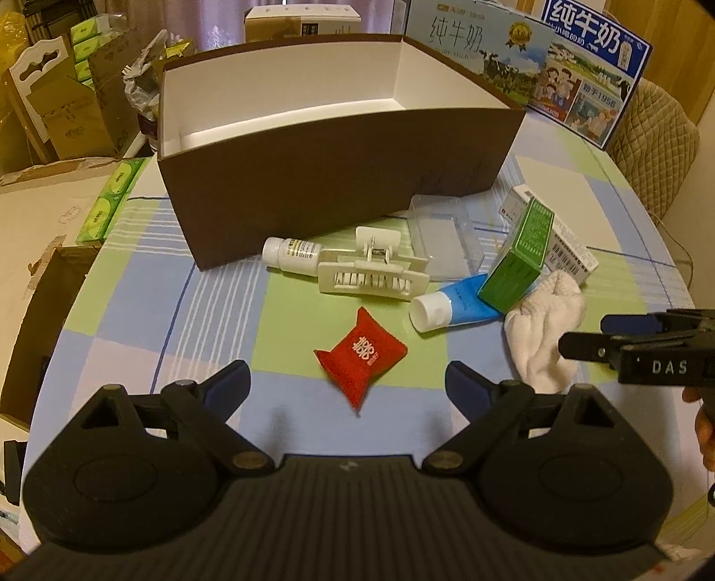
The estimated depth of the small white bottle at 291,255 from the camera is 26.2 cm.
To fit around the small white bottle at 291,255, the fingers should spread 2.7 cm.
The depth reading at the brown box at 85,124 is 71.7 cm.
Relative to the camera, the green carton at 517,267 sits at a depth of 22.6 cm.
